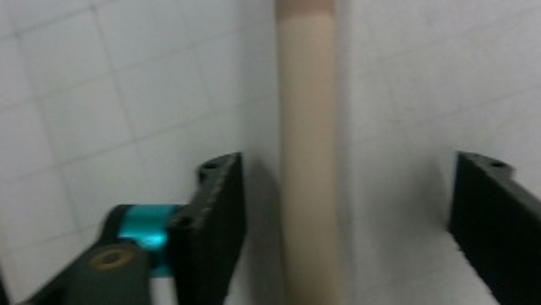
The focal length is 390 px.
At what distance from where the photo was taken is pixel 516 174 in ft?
0.327

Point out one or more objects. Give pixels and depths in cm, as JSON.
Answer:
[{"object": "handle", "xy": [310, 174], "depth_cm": 8.5}]

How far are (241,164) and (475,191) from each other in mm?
56

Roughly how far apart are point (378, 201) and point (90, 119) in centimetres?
8.4

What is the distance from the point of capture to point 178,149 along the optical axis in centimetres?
11.3

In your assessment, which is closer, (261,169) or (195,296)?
(195,296)

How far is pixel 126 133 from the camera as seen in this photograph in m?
0.115

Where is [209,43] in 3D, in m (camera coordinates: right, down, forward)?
(-0.017, -0.030, 0.112)

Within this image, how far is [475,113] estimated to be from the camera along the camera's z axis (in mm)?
101

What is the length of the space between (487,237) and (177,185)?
0.080 meters

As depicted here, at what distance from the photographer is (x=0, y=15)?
0.120 metres

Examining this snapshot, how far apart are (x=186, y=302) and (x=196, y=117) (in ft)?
0.187

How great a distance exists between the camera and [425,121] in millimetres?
103

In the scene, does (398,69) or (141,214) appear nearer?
(141,214)

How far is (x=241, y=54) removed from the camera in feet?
0.362

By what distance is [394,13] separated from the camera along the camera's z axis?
10.4 centimetres

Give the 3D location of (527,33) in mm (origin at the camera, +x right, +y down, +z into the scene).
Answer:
(69, -32, 99)

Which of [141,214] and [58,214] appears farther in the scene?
[58,214]
